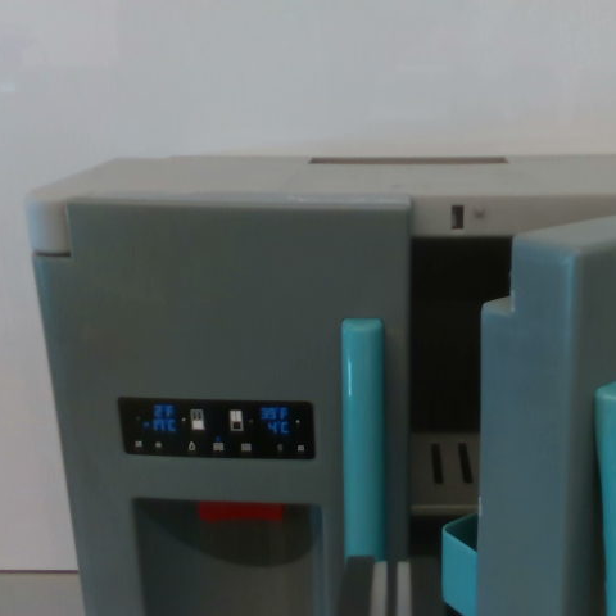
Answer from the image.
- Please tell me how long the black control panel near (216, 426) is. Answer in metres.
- It measures roughly 0.083 m.
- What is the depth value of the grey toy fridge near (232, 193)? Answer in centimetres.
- About 32.8 cm.
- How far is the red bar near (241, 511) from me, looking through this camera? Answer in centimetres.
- 38.7 cm from the camera.
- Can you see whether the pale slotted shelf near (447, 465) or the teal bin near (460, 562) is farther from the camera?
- The pale slotted shelf is farther.
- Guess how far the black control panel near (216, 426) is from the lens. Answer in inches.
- Depth: 13.6 in.
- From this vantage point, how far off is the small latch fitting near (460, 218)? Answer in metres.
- About 0.347 m.
